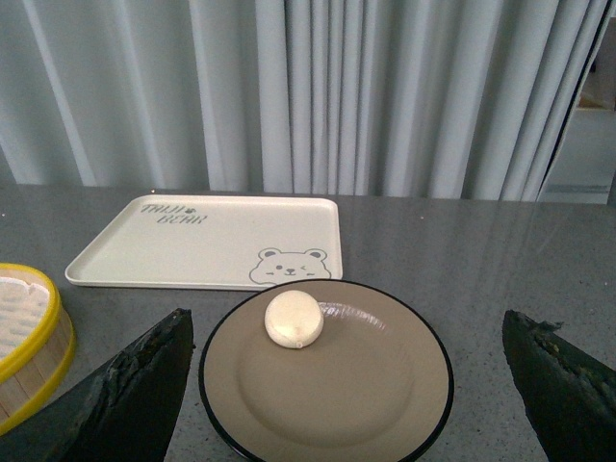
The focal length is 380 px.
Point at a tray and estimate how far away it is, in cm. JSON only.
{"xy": [227, 243], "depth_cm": 59.9}
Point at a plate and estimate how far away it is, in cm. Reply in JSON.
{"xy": [364, 395], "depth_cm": 34.5}
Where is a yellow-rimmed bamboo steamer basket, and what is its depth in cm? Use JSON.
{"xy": [37, 334], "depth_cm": 34.3}
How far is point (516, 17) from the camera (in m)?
0.59
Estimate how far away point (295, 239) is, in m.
0.61
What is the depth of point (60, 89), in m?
0.67
